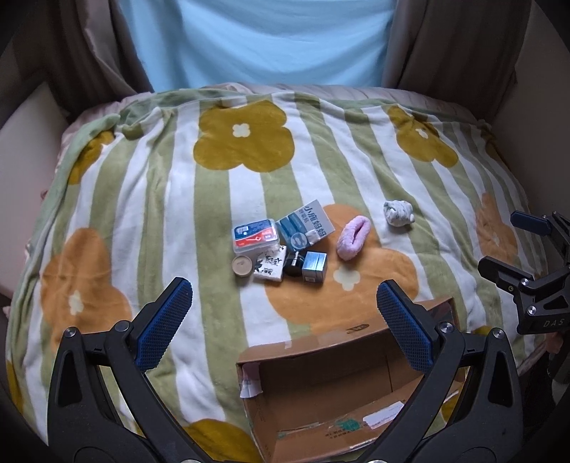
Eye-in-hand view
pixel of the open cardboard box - x=357, y=370
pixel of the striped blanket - x=178, y=199
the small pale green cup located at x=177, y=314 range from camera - not in this picture
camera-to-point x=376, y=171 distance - 49 centimeters
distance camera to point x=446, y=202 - 46 centimeters
